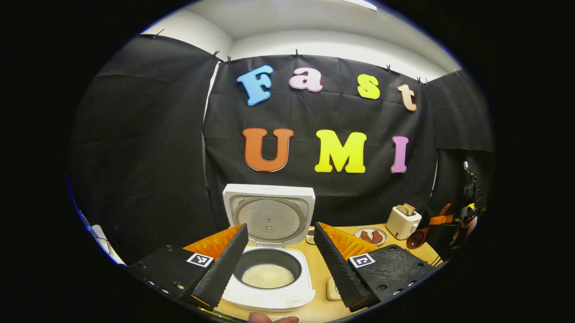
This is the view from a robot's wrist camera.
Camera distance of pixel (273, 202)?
I'd say 33.3 centimeters.
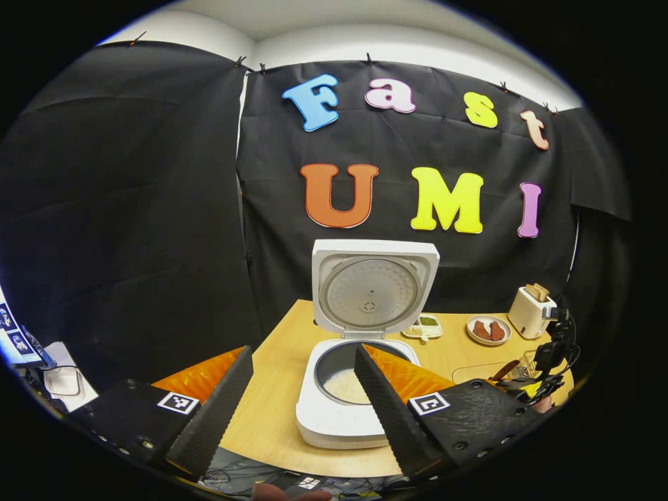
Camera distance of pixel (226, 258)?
I'd say 84.3 centimeters.
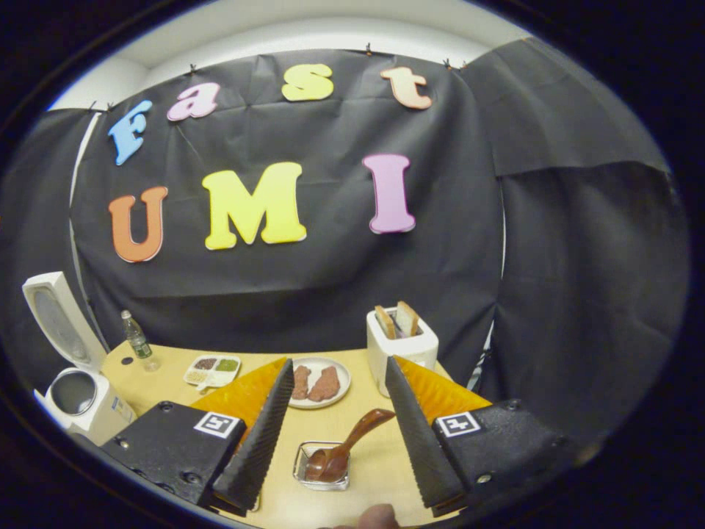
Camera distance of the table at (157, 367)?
I'd say 46.1 centimeters.
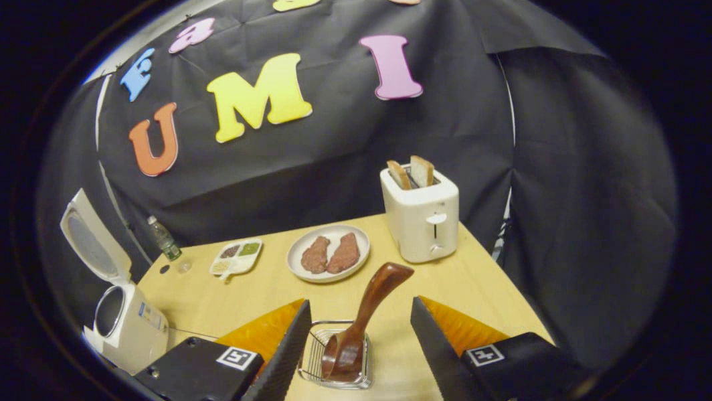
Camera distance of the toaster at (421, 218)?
I'd say 34.6 centimeters.
